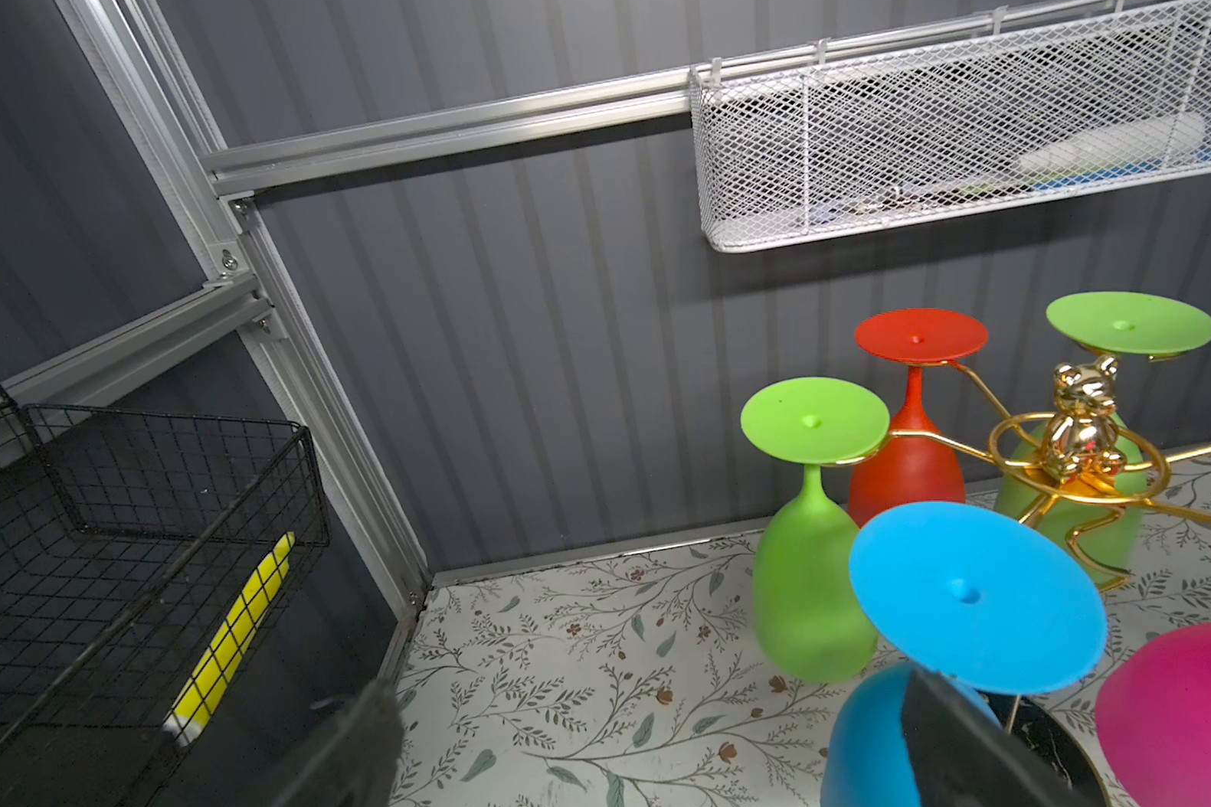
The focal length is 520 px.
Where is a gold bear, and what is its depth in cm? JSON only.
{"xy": [1078, 444], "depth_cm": 23.1}
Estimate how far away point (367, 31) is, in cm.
41.8
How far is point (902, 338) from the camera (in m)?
0.335
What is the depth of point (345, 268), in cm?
50.5
